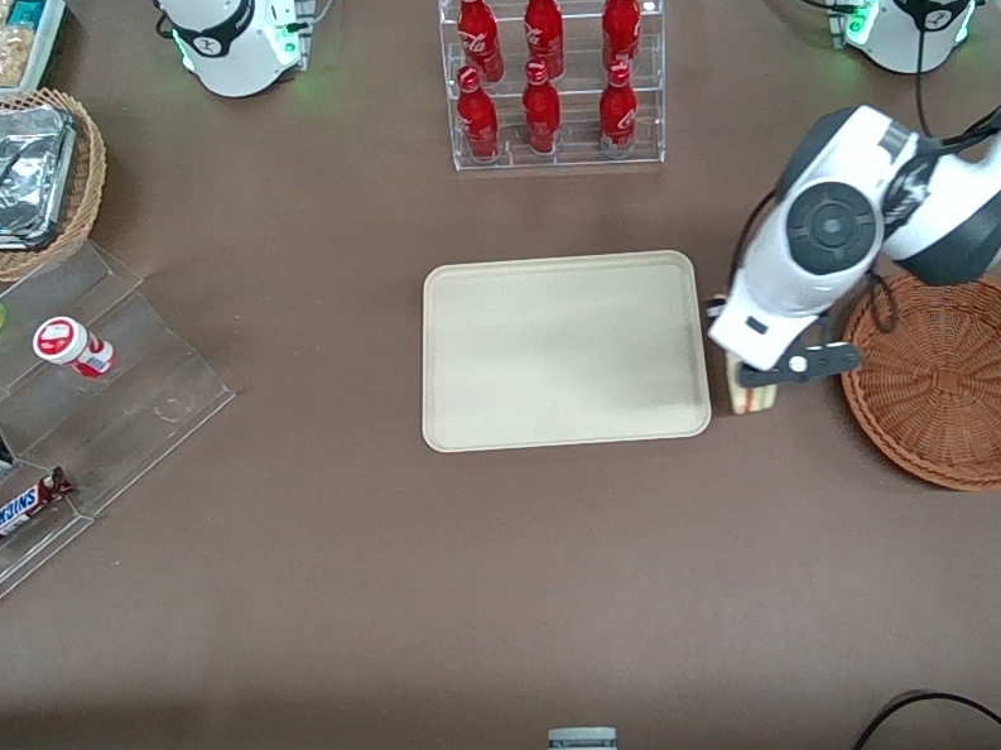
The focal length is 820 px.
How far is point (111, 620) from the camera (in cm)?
101.3
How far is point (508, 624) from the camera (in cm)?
99.3
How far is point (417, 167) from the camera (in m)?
1.244
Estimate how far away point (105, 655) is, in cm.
99.8
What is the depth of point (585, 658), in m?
0.973
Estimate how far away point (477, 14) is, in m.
1.067
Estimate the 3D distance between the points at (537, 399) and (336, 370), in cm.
28.1
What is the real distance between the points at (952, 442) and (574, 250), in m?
0.552
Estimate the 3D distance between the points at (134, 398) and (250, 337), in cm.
16.8
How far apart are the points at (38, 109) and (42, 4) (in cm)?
23.3
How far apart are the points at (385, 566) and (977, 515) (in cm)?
73.5
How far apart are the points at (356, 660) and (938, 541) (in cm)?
72.0
